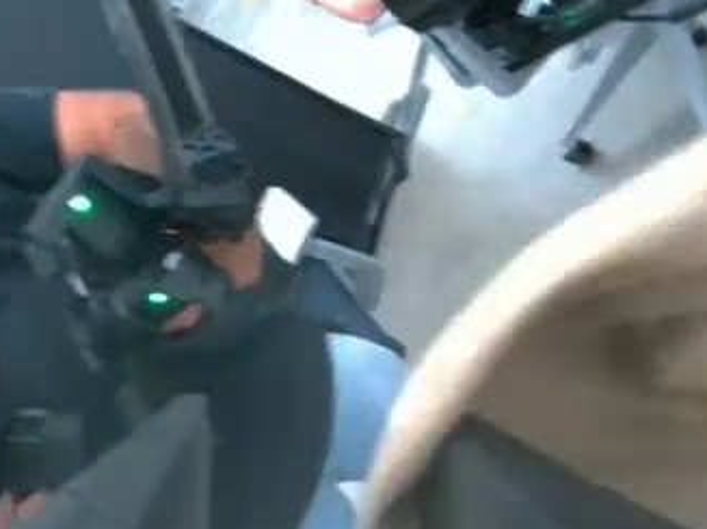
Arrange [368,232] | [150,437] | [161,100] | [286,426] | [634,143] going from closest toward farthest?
[150,437], [161,100], [286,426], [634,143], [368,232]

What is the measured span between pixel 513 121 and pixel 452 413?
7.103ft

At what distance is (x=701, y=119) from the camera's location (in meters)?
1.60

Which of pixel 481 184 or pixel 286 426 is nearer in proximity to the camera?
pixel 286 426

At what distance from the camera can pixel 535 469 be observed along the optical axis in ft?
0.27

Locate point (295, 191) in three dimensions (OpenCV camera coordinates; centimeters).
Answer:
(-20.2, -24.4, 235.8)

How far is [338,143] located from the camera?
2512mm

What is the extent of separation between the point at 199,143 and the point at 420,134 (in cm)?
216.8

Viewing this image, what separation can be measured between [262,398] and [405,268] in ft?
5.38

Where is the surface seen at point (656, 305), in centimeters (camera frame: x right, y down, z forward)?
(4.7, 0.7, 11.8)

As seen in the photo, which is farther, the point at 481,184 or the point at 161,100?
the point at 481,184

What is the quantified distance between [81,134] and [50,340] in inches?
8.94

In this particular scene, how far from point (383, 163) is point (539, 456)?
2570 millimetres

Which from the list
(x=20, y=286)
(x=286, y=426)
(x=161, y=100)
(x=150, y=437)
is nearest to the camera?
(x=150, y=437)

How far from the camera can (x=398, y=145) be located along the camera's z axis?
2693 millimetres

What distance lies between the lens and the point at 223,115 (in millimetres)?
2246

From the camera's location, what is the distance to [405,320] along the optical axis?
2229 millimetres

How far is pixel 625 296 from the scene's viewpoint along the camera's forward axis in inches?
4.33

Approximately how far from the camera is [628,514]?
7.2 centimetres

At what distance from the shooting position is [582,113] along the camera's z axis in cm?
184.9

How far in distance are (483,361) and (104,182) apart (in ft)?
1.42

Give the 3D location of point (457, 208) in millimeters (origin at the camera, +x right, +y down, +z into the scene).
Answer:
(308, -170, 2238)

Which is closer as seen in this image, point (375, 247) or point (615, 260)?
point (615, 260)
